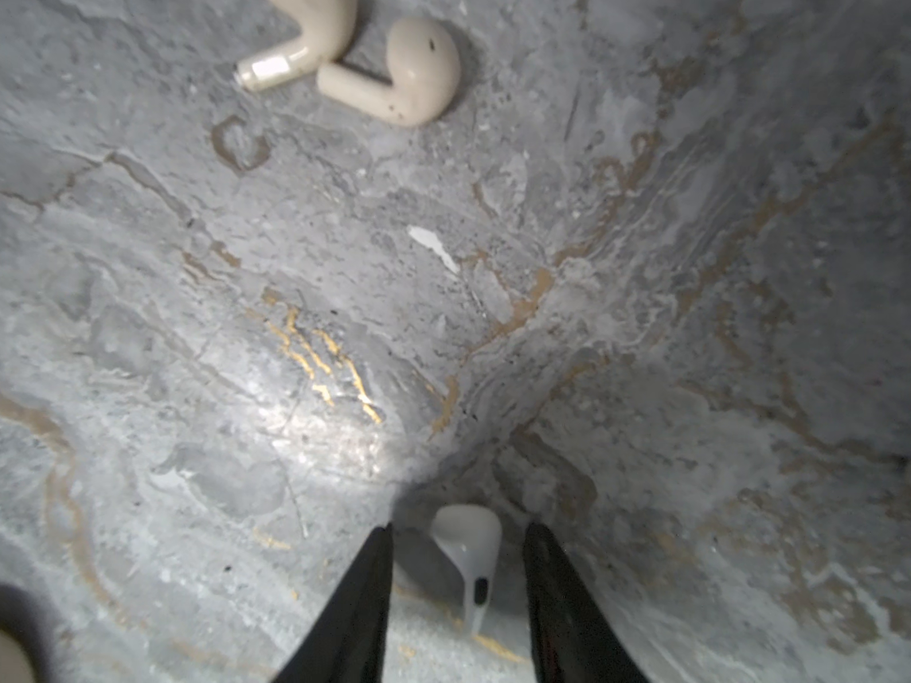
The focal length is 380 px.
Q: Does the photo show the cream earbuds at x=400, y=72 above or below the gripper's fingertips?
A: In the photo, the cream earbuds at x=400, y=72 is above the gripper's fingertips.
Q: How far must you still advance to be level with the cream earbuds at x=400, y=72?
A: The cream earbuds at x=400, y=72: 27 millimeters.
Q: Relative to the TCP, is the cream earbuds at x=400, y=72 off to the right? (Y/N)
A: N
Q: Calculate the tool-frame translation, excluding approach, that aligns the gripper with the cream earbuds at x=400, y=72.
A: Go 10 millimeters to the left and 96 millimeters up.
